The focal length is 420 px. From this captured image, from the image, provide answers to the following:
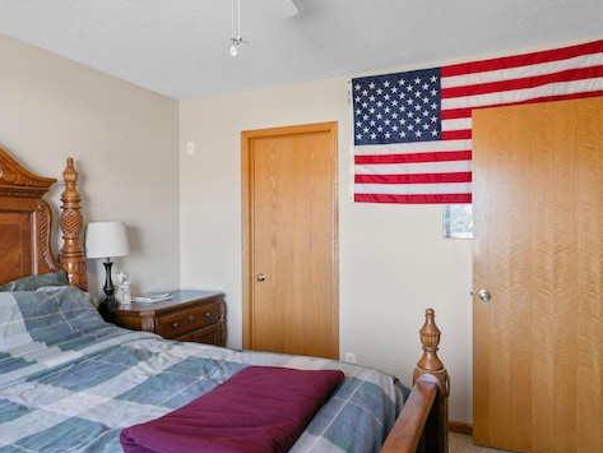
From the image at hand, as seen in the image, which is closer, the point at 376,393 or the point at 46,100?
the point at 376,393

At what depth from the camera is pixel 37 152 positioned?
275 centimetres

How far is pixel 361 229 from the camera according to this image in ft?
10.3

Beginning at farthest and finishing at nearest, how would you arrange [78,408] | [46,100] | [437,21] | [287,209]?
[287,209] > [46,100] > [437,21] > [78,408]

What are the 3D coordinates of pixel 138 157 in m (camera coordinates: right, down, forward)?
(-1.32, -0.56, 3.47)

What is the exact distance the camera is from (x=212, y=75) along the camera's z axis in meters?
3.22

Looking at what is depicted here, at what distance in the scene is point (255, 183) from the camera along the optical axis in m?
3.60

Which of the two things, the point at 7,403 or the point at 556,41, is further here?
the point at 556,41

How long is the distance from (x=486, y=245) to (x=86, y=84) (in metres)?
2.93

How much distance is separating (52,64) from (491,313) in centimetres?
322

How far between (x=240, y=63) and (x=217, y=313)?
194 cm

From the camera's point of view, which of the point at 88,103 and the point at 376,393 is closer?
the point at 376,393

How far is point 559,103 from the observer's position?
94.1 inches

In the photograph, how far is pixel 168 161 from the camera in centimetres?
378

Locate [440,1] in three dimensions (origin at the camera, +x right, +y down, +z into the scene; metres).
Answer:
(0.71, -1.14, 2.13)

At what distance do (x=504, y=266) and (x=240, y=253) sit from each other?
2066 millimetres

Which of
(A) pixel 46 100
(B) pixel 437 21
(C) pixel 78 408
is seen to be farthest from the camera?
(A) pixel 46 100

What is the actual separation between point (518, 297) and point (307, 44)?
2001 mm

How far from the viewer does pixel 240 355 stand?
199cm

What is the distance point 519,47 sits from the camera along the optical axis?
2.66m

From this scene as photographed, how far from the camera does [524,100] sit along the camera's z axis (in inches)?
104

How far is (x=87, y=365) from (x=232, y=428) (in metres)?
1.11

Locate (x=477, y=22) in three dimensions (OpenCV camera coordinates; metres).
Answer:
(0.98, -1.13, 2.33)
